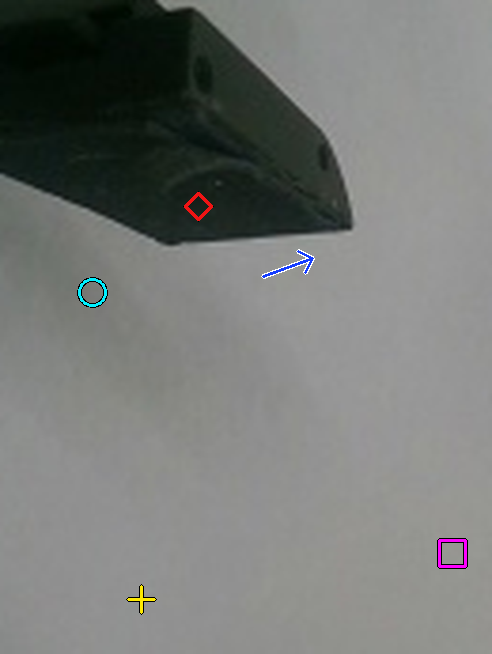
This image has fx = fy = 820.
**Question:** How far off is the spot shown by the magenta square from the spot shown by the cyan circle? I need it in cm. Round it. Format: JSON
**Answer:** {"estimate_cm": 13}

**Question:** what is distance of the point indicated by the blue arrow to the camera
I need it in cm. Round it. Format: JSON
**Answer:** {"estimate_cm": 17}

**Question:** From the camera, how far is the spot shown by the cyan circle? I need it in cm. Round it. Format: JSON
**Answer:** {"estimate_cm": 15}

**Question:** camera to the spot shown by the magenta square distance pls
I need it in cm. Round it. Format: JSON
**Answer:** {"estimate_cm": 22}

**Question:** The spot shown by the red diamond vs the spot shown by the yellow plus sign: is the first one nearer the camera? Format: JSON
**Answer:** {"estimate": true}

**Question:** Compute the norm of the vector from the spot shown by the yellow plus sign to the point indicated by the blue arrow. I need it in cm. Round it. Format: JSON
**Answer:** {"estimate_cm": 8}

